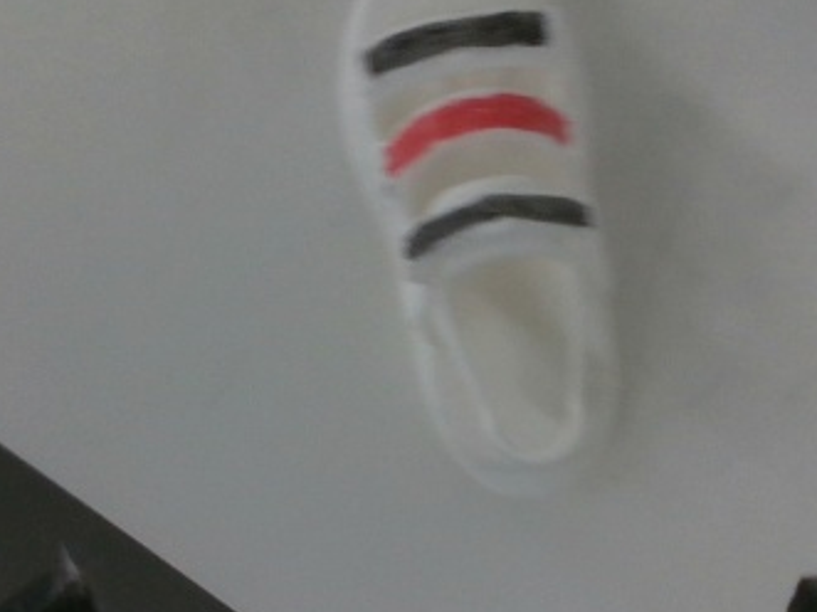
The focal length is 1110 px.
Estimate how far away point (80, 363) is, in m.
0.285
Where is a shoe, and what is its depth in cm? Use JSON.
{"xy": [487, 208], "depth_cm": 23.4}
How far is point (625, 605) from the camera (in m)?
0.293
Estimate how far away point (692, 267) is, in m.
0.280
